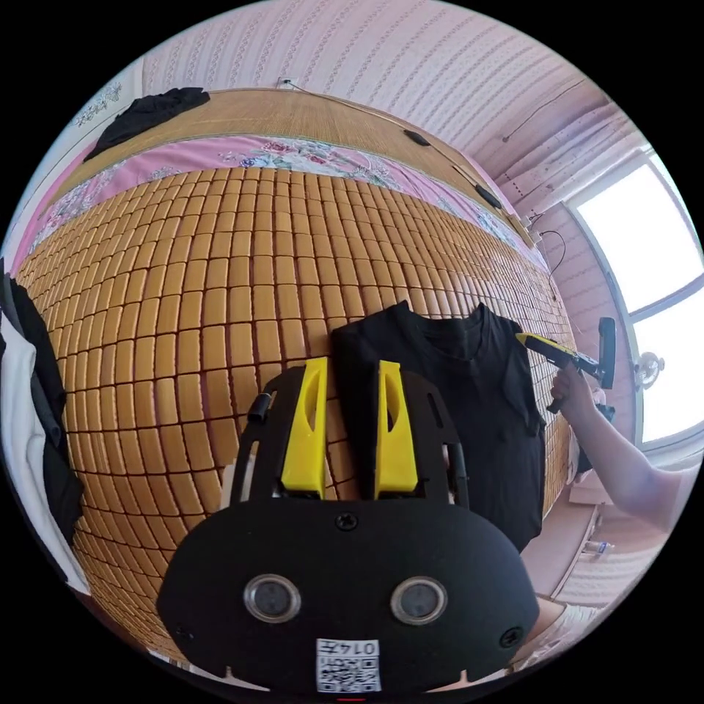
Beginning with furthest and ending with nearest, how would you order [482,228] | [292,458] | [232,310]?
[482,228]
[232,310]
[292,458]

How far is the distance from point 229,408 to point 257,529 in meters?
0.127

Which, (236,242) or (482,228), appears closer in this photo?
(236,242)

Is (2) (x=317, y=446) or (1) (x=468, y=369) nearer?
(2) (x=317, y=446)

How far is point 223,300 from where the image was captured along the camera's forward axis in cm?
16.1

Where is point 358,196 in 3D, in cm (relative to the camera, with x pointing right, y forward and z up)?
(0.7, 27.2, 26.1)

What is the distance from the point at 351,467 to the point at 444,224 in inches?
17.90

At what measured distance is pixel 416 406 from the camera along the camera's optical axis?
0.088 metres

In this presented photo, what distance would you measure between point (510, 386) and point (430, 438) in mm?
329

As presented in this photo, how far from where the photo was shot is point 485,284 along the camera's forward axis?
1.138ft

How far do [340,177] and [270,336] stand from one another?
0.313 metres

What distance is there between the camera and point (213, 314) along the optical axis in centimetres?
15.5

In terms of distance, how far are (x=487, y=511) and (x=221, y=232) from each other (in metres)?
0.515

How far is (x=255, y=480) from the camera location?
58 mm

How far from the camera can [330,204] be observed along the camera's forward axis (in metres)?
0.246

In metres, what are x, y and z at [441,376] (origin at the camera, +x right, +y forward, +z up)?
(0.105, 0.236, -0.021)

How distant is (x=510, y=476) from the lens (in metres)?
0.257

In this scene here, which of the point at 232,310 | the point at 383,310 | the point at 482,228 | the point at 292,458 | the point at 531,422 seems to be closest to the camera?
the point at 292,458

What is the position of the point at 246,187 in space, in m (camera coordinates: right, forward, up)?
(-0.148, 0.199, 0.235)

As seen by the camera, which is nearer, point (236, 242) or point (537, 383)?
point (236, 242)

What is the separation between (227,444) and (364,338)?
0.511ft

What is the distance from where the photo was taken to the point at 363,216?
26.2cm

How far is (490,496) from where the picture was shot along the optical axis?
0.758 feet
